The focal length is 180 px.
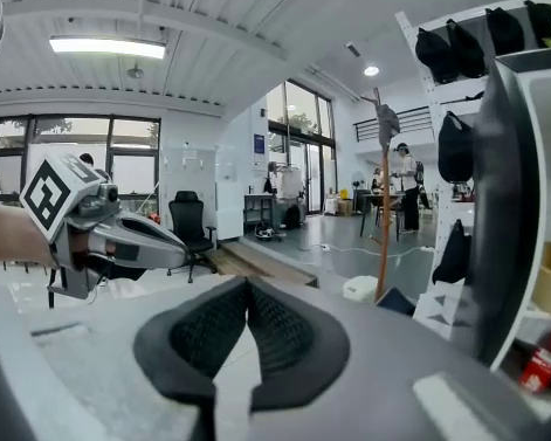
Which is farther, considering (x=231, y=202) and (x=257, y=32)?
(x=231, y=202)

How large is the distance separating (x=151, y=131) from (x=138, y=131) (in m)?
0.235

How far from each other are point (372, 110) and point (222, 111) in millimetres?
5114

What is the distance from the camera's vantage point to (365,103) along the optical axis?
5093mm

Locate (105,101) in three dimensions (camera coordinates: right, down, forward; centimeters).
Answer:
(-269.1, -182.4, 159.8)

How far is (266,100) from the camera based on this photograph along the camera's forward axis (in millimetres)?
3444

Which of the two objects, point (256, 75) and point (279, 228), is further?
point (279, 228)

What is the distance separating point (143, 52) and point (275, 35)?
56.48 inches

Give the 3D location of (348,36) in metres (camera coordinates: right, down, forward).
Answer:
(0.790, -1.686, 1.102)

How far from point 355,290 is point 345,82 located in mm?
6105

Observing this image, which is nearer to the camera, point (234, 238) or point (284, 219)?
point (234, 238)

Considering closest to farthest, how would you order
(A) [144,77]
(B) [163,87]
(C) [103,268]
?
(C) [103,268] < (A) [144,77] < (B) [163,87]

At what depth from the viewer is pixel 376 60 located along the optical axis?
3.349m

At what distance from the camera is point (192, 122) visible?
103.07 inches

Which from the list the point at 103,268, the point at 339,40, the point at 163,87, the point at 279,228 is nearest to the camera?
the point at 103,268

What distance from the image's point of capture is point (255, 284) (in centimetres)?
10.2

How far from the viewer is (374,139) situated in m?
5.163

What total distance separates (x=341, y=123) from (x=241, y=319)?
21.440 ft

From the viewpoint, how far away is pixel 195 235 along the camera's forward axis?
2.386 m

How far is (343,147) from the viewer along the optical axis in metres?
5.412

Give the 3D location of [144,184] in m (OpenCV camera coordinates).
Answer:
(-2.289, -0.569, 2.519)

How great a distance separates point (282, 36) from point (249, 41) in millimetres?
401

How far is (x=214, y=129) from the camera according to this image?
287.8cm
